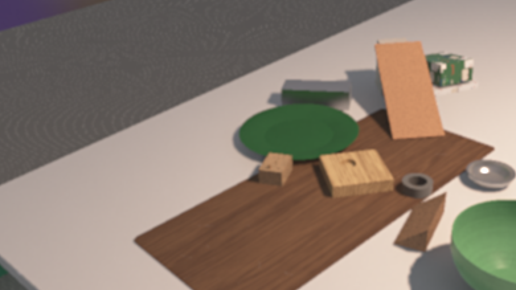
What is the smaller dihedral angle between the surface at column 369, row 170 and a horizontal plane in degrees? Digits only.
0
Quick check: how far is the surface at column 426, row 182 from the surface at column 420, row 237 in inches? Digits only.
6.6
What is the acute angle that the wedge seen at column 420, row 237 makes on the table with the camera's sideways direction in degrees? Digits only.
61
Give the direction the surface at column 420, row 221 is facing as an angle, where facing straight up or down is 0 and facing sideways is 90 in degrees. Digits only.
40
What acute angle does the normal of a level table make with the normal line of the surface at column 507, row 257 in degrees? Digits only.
33
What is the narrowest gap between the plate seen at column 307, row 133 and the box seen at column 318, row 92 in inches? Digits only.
0.5
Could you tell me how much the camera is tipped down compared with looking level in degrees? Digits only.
29
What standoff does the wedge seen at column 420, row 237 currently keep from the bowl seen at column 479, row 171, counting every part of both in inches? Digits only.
3.7
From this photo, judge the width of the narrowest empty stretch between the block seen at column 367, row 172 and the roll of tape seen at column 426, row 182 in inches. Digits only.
0.6
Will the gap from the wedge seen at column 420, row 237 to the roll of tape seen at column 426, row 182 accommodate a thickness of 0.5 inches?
Yes.
